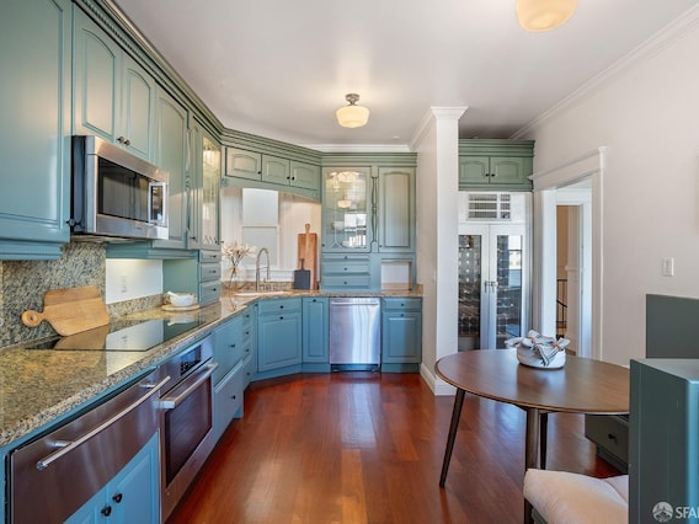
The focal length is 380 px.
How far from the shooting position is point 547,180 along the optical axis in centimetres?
380

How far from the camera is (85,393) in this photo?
1081mm

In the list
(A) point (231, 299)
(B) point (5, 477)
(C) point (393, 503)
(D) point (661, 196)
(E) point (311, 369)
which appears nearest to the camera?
(B) point (5, 477)

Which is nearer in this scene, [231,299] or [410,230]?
[231,299]

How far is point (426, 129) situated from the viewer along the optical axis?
3.85 m

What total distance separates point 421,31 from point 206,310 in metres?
2.32

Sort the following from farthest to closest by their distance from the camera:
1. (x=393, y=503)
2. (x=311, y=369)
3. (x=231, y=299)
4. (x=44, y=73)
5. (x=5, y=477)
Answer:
(x=311, y=369) > (x=231, y=299) > (x=393, y=503) > (x=44, y=73) > (x=5, y=477)

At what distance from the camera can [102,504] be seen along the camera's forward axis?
3.87 feet

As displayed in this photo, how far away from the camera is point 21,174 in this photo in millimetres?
1307

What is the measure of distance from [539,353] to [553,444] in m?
1.10

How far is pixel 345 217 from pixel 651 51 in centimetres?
290

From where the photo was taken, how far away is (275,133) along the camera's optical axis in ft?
13.9

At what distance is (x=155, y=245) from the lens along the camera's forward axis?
7.45 feet

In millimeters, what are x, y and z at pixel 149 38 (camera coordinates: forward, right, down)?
(2382, -1256, -1401)

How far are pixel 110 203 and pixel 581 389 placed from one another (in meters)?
2.20

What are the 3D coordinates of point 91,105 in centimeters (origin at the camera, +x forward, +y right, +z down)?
(167, -114, -69)

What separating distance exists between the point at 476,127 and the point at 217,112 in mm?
2670

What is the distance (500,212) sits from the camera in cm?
408

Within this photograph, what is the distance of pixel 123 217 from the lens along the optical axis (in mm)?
1801

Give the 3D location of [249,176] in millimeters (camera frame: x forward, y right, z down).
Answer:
(3751, -989, -840)

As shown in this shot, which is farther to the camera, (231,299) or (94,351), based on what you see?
(231,299)

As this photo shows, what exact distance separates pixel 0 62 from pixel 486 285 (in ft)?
12.9

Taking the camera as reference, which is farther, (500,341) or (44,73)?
(500,341)
